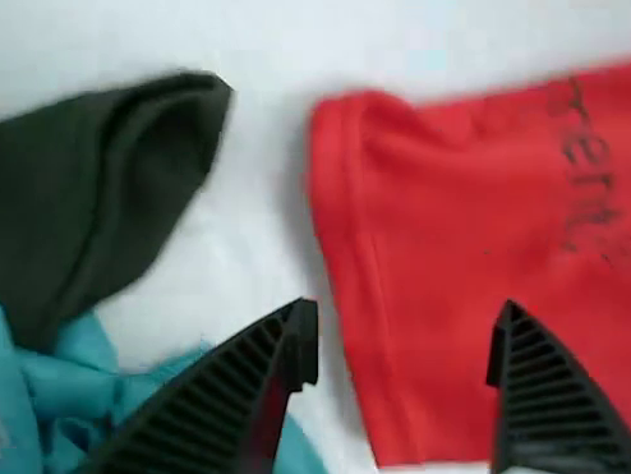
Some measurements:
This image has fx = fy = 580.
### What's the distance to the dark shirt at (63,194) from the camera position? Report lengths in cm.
19.4 centimetres

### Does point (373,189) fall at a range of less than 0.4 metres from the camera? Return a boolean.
True

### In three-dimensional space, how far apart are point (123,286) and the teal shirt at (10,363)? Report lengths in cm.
4.2 centimetres

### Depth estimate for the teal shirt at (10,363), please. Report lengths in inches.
7.6 inches

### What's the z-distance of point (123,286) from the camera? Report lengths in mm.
214 millimetres

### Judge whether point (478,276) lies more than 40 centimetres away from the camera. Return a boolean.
False

